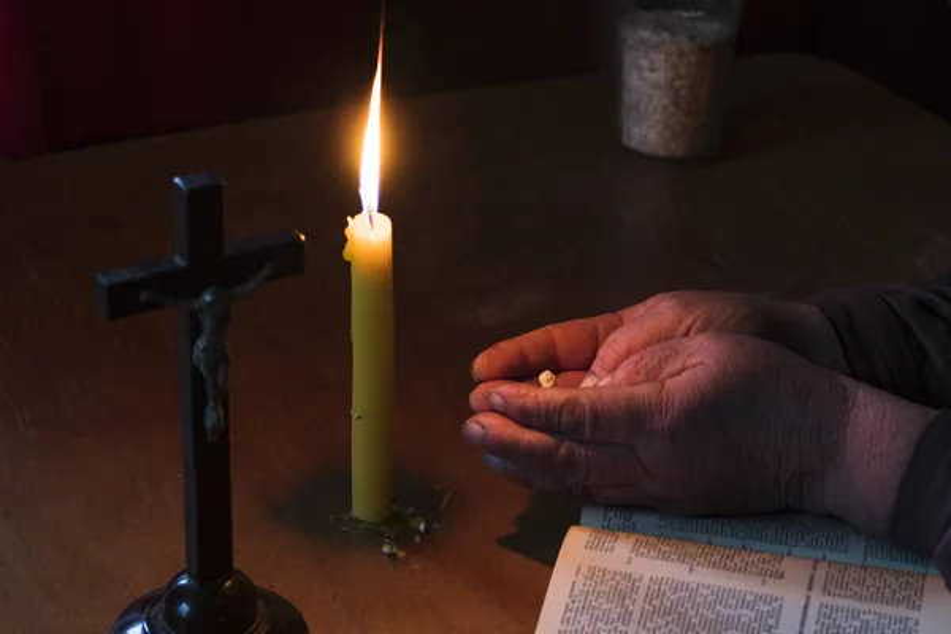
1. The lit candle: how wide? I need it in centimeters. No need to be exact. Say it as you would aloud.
two centimetres
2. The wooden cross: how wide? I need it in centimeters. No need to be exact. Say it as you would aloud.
nine centimetres
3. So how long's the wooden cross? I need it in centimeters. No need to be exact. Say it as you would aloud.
nineteen centimetres
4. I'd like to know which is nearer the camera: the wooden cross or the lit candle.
the wooden cross
